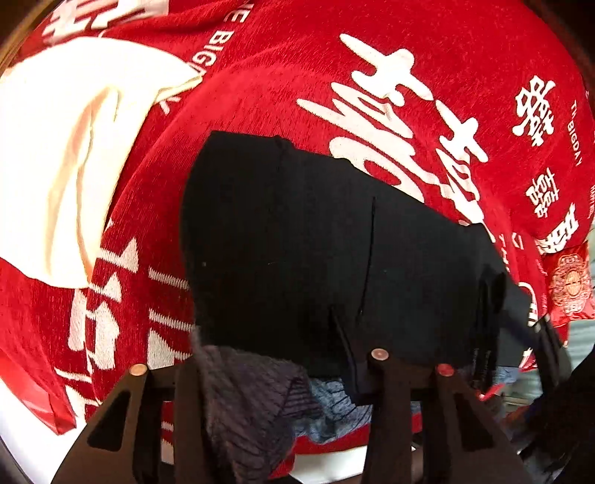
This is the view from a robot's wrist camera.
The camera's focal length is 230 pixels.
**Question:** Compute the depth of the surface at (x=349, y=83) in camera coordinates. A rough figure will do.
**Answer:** about 25 cm

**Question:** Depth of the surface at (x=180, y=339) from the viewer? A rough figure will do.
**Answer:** about 13 cm

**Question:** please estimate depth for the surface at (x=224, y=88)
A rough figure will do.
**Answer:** about 20 cm

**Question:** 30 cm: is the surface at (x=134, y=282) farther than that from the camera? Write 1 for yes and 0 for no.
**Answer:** 0

